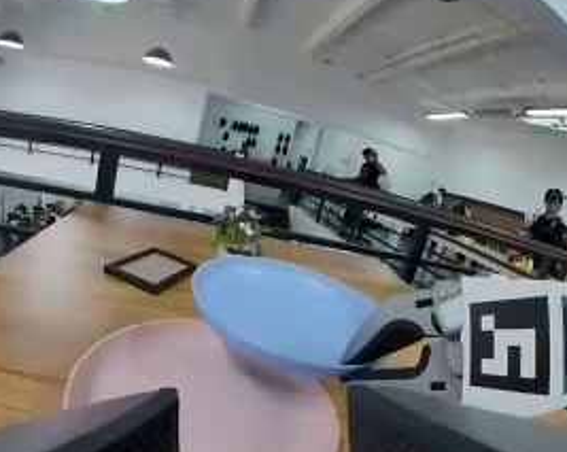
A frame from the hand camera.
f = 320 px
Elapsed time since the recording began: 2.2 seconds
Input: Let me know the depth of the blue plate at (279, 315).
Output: 0.380 metres
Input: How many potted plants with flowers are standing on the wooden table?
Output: There is one potted plant with flowers on the table.
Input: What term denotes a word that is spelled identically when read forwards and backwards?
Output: Such a word is called a palindrome.
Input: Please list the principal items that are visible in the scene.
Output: Plates, flowers, a square frame-like object, a table, a railing, grippers, people, ceiling lamps
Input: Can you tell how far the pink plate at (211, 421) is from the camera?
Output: 0.272 metres
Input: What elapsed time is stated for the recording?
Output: 2.2 seconds
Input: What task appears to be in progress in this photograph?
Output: Stacking or unstacking plates
